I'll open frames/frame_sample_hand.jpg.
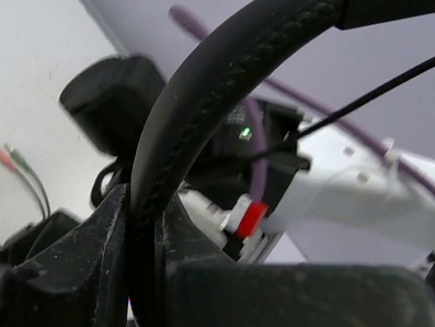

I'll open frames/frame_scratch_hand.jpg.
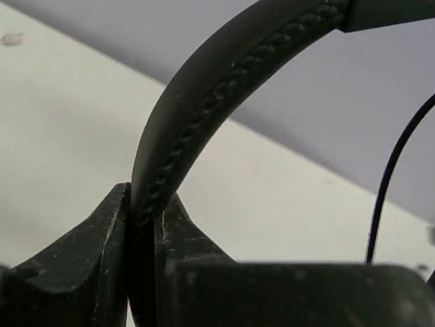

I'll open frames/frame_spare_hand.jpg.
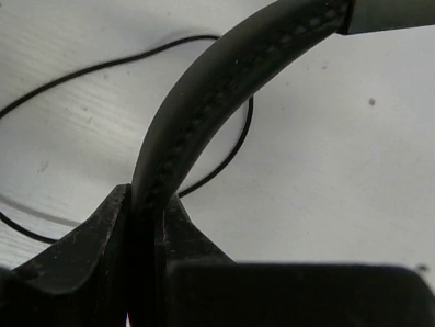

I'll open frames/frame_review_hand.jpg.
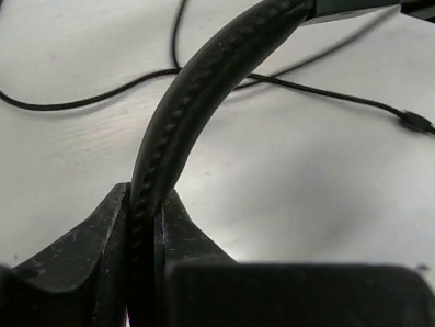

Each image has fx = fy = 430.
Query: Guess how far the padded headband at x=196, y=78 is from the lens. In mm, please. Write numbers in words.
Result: One hundred ten millimetres.
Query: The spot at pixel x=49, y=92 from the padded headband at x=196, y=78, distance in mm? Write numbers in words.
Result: One hundred sixty-four millimetres.
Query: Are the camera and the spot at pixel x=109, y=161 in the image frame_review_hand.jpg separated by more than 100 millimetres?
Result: Yes.
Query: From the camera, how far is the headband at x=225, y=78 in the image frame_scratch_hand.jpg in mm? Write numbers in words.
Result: Ninety-eight millimetres.
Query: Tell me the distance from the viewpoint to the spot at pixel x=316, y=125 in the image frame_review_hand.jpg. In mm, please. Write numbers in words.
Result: Two hundred eighty-six millimetres.
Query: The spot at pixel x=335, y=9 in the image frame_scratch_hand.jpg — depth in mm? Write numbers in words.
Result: Ninety-eight millimetres.
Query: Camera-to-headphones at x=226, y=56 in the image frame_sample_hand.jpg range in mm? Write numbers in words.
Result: One hundred one millimetres.
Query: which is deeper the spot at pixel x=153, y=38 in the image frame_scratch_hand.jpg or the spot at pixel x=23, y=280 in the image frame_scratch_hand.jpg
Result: The spot at pixel x=153, y=38 in the image frame_scratch_hand.jpg.
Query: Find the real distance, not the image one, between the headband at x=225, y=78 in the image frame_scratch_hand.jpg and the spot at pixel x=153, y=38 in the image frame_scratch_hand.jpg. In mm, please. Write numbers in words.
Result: Five hundred one millimetres.
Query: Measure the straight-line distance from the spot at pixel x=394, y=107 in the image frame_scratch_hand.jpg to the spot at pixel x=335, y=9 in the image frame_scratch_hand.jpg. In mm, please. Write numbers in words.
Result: Five hundred twenty-eight millimetres.
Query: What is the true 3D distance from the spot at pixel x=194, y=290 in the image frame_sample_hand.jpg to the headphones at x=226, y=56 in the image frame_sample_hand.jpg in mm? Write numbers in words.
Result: Seventy-six millimetres.
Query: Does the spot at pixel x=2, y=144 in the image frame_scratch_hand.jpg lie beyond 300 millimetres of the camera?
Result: Yes.
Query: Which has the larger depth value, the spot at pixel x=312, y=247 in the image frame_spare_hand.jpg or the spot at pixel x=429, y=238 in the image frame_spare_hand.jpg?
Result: The spot at pixel x=429, y=238 in the image frame_spare_hand.jpg.
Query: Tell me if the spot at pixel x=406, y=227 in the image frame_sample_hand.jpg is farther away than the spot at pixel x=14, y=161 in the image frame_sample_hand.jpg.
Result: No.
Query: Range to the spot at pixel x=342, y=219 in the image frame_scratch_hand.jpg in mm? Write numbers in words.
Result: Six hundred seventy-two millimetres.
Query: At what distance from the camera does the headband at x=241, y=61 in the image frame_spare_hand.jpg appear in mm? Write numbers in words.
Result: Ninety-eight millimetres.
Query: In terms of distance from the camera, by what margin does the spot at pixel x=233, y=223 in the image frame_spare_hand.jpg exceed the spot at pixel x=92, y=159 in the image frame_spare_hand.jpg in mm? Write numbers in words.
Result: Fifty-seven millimetres.
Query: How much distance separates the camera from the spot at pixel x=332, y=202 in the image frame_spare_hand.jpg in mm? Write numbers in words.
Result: Three hundred fifty-five millimetres.
